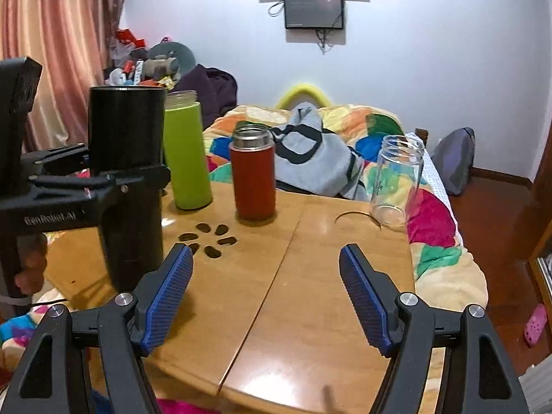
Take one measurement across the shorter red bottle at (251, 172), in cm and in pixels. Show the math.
Actual span: about 5.6 cm
Edge pixels: (232, 173), (274, 172)
Span in pixels = sqrt((274 - 232)^2 + (173 - 172)^2) = 42 px
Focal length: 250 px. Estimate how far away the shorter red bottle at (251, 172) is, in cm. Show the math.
Distance = focal length * actual span / span in pixels = 250 * 5.6 / 42 = 33.3 cm
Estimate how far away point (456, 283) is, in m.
0.32
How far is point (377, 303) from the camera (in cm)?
7.3
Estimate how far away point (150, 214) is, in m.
0.18
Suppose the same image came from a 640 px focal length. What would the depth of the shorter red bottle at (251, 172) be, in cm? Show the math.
Distance = focal length * actual span / span in pixels = 640 * 5.6 / 42 = 85.3 cm
